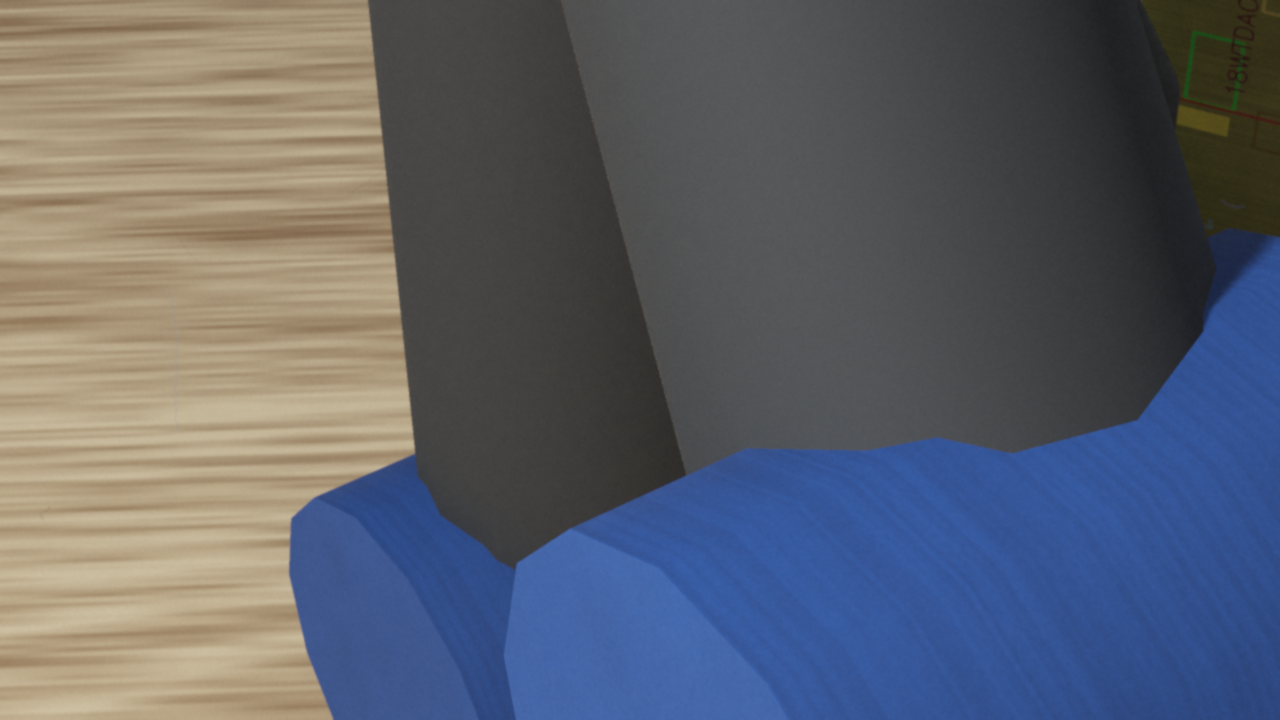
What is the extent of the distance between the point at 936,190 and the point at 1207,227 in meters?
0.534

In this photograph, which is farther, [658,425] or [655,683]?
[658,425]

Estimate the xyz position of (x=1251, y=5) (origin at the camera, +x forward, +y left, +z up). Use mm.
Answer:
(830, -167, 97)

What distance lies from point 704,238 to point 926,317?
31 mm

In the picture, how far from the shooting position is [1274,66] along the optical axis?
0.839 meters

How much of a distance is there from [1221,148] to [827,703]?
0.560 metres

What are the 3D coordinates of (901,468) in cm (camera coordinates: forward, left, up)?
(35.7, -3.1, -1.3)

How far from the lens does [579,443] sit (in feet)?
1.935

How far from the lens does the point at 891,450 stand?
0.361m

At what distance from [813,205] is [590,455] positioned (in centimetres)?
22.9

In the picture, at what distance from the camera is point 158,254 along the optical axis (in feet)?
3.094

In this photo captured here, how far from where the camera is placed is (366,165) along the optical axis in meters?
0.976

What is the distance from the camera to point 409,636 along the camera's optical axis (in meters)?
0.621

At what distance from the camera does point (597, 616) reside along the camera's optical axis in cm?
36.6

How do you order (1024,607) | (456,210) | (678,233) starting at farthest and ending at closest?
(456,210)
(678,233)
(1024,607)

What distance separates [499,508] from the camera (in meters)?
0.606

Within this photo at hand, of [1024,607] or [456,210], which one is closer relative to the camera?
[1024,607]

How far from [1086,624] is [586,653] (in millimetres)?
65

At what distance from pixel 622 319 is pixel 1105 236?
21.2 cm

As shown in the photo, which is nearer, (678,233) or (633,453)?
(678,233)

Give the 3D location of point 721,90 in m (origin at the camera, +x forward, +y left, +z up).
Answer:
(0.375, -0.010, 0.033)

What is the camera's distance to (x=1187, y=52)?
2.784ft

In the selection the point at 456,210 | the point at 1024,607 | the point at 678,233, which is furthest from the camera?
the point at 456,210
